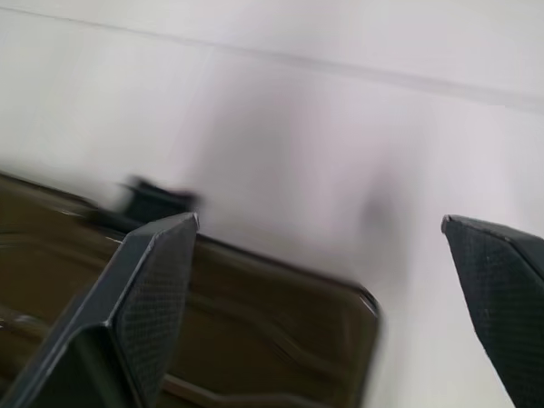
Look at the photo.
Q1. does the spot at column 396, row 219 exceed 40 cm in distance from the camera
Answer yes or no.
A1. No.

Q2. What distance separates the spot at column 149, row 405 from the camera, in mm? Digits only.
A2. 66

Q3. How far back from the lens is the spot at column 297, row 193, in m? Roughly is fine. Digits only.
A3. 0.16

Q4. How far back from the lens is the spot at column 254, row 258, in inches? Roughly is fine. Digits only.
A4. 6

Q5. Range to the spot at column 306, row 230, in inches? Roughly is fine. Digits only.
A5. 6

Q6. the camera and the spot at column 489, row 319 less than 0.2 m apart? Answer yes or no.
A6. Yes.

